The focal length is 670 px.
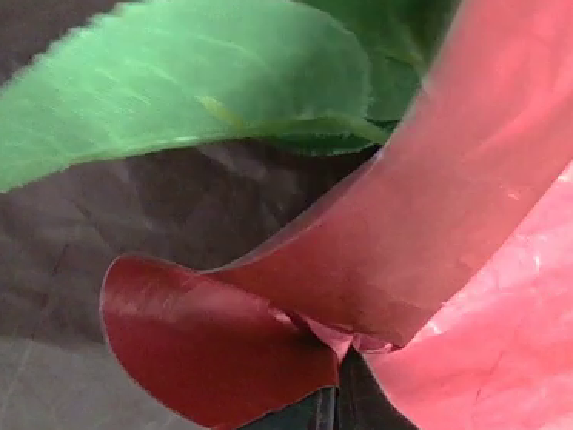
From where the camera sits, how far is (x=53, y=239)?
134mm

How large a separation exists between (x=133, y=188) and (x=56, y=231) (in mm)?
17

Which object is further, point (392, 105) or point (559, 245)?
point (559, 245)

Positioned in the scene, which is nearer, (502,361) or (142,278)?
(142,278)

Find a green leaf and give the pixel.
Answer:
[140, 85]

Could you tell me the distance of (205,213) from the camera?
14.1cm

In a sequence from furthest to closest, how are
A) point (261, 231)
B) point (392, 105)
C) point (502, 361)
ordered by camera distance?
point (502, 361) > point (261, 231) > point (392, 105)

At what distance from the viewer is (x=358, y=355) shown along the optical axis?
132 mm

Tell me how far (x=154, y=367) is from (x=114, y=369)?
0.025 metres

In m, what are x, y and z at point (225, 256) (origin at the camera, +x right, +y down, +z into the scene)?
(-0.013, 0.009, 0.145)

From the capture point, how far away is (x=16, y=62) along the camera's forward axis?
12.3 cm

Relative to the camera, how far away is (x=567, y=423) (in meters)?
0.188

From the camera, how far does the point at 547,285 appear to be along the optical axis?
0.533ft

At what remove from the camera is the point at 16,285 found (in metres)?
0.135

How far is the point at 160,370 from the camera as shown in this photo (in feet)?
0.411

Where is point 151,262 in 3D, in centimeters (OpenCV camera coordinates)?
(-2.7, 1.0, 13.5)

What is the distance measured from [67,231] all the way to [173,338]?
0.099ft
